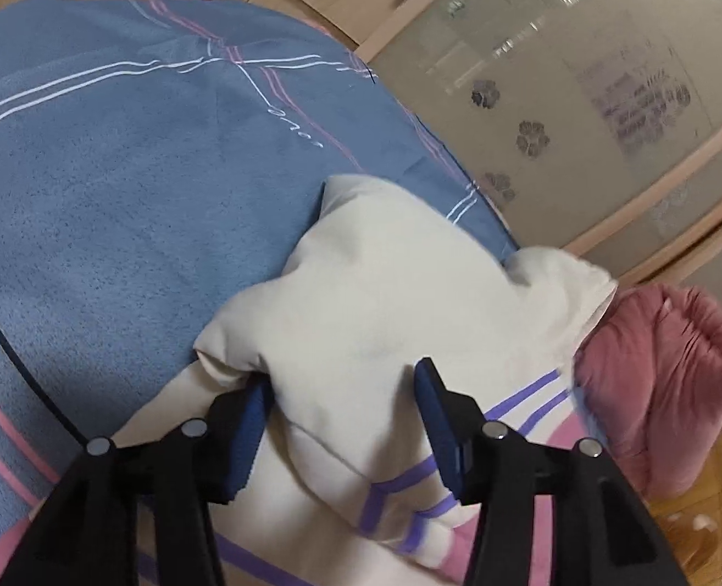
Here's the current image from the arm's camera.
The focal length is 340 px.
Which one is more in the foreground, the surface at 528,73 or the cream padded jacket at pixel 381,309? the cream padded jacket at pixel 381,309
Which one is more in the foreground, the blue bed cover at pixel 84,193 or the surface at 591,184? the blue bed cover at pixel 84,193
Which one is more in the foreground, the surface at 265,94 or the surface at 307,61? the surface at 265,94
